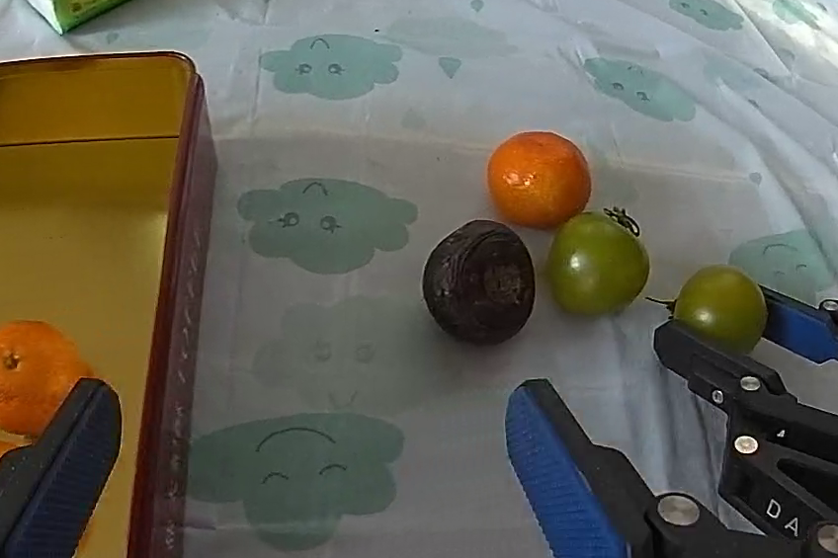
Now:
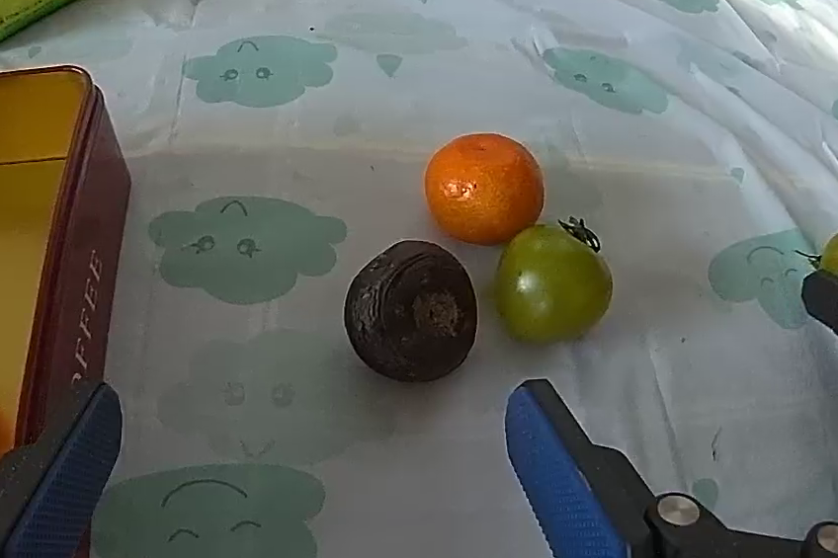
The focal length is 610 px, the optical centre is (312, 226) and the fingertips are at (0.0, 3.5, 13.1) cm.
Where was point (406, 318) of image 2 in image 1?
[479, 285]
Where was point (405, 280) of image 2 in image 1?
[479, 253]
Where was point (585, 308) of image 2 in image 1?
[626, 285]
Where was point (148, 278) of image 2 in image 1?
[239, 248]
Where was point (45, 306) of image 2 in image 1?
[169, 268]
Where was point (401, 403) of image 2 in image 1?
[471, 362]
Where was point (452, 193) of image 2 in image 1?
[513, 182]
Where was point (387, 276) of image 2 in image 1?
[464, 248]
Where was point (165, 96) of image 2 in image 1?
[244, 85]
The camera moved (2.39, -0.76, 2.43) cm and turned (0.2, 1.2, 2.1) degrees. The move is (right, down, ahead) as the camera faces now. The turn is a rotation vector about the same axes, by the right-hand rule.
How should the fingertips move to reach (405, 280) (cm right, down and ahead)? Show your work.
In image 1: (479, 253)
Lens distortion: too large to triangulate
Estimated depth ≈ 16.6 cm
Right of the camera = (x − centre x) × depth ÷ focal length = (405 − 312) × 16.6 ÷ 610 = 2.5 cm
Down from the camera = (y − centre y) × depth ÷ focal length = (280 − 226) × 16.6 ÷ 610 = 1.5 cm
From the fingertips = (right, down, depth) − fingertips = (2.5, 1.5, 16.6) − (0.0, 3.5, 13.1) = (2.5, -2.0, 3.5) cm
Between the fingers? no
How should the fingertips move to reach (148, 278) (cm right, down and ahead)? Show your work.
In image 1: (239, 248)
Lens distortion: small
With the camera's turn undone = (239, 248) rotated by (-0.2, -1.2, -2.1) degrees = (227, 253)
Shift in x = 227 − 148 = 79 px
Pixels from centre = 227 − 312 = -85 px
Depth = (focal length × move right − pixels from centre × move ahead) ÷ shift = (610 × 2.39 − (-85) × 2.43) ÷ 79 = (1457.9 − (-206.55)) ÷ 79 = 1664.45 ÷ 79 = 21.1 cm
Right of the camera ≈ -5.8 cm
Down from the camera ≈ 1.9 cm
From the fingertips = (right, down, depth) − fingertips = (-5.8, 1.9, 21.1) − (0.0, 3.5, 13.1) = (-5.8, -1.6, 8.0) cm
Between the fingers? no
